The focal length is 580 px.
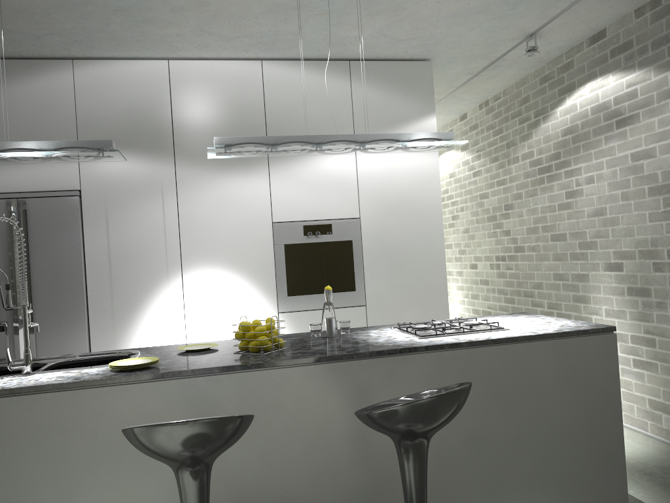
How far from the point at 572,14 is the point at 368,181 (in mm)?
1865

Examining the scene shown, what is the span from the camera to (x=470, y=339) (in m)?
2.80

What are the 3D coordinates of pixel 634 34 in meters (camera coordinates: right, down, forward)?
(2.09, -1.51, 4.04)

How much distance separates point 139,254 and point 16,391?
200 centimetres

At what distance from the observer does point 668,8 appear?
3738 millimetres

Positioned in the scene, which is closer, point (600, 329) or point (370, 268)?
point (600, 329)

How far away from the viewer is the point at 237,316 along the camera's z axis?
4414mm

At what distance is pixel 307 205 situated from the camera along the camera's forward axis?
14.9 feet

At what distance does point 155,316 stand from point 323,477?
219 cm

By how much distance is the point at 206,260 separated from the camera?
438 cm

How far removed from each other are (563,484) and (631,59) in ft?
9.67

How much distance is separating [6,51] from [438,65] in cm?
331

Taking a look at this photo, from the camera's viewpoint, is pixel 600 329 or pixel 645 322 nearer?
pixel 600 329

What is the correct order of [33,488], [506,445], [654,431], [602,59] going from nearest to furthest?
1. [33,488]
2. [506,445]
3. [654,431]
4. [602,59]

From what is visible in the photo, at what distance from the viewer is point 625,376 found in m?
4.36

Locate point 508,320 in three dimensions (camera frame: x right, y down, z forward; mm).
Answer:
(1025, 407, 3423)

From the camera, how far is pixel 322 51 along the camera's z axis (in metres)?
4.45

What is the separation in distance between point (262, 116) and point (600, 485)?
331 centimetres

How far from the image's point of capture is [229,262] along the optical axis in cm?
441

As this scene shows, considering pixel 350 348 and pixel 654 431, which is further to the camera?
pixel 654 431

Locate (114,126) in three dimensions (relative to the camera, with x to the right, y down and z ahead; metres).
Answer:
(-1.62, -0.92, 4.27)

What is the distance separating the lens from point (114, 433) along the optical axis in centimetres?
243

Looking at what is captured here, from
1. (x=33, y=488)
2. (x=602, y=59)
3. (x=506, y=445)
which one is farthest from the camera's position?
(x=602, y=59)
